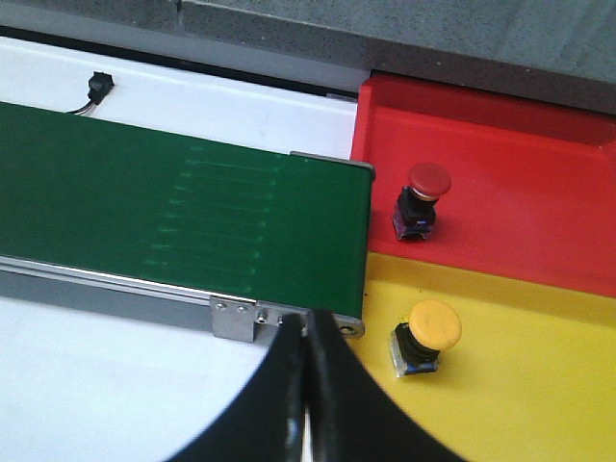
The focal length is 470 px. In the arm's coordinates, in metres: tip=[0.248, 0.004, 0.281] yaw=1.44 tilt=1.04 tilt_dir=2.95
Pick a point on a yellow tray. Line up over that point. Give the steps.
Yellow tray: pixel (520, 415)
Going straight down, the gripper lands: below the picture
Gap right in the picture ≈ 0.187 m
Gap up in the picture ≈ 0.068 m
Picture right, in the arm's axes = (cos(yaw), sin(yaw)) = (cos(1.44), sin(1.44)) = (0.130, 0.991)
Picture up, in the arm's axes = (-sin(yaw), cos(yaw)) = (-0.991, 0.130)
Move = gap right · picture right + gap up · picture up = 0.187 · (0.130, 0.991) + 0.068 · (-0.991, 0.130) = (-0.043, 0.194) m
Goal = tip + move = (0.248, 0.004) + (-0.043, 0.194) = (0.205, 0.198) m
Distance to move = √((-0.043)² + 0.194²) = 0.199 m
Lined up before moving (within 0.02 m)? 0.199 ≥ 0.02, so no
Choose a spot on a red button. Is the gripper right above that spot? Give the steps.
Red button: pixel (428, 182)
Going straight down, the gripper lands: below the picture
Gap right in the picture ≈ 0.119 m
Gap up in the picture ≈ 0.233 m
Picture right, in the arm's axes = (cos(yaw), sin(yaw)) = (cos(1.44), sin(1.44)) = (0.130, 0.991)
Picture up, in the arm's axes = (-sin(yaw), cos(yaw)) = (-0.991, 0.130)
Move = gap right · picture right + gap up · picture up = 0.119 · (0.130, 0.991) + 0.233 · (-0.991, 0.130) = (-0.215, 0.148) m
Goal = tip + move = (0.248, 0.004) + (-0.215, 0.148) = (0.033, 0.152) m
Distance to move = √((-0.215)² + 0.148²) = 0.261 m
Lined up (within 0.02 m)? 0.261 ≥ 0.02, so no
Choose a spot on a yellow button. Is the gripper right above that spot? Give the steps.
Yellow button: pixel (433, 326)
Going straight down, the gripper lands: below the picture
Gap right in the picture ≈ 0.102 m
Gap up in the picture ≈ 0.103 m
Picture right, in the arm's axes = (cos(yaw), sin(yaw)) = (cos(1.44), sin(1.44)) = (0.130, 0.991)
Picture up, in the arm's axes = (-sin(yaw), cos(yaw)) = (-0.991, 0.130)
Move = gap right · picture right + gap up · picture up = 0.102 · (0.130, 0.991) + 0.103 · (-0.991, 0.130) = (-0.089, 0.114) m
Goal = tip + move = (0.248, 0.004) + (-0.089, 0.114) = (0.159, 0.118) m
Distance to move = √((-0.089)² + 0.114²) = 0.145 m
Lined up (within 0.02 m)? 0.145 ≥ 0.02, so no
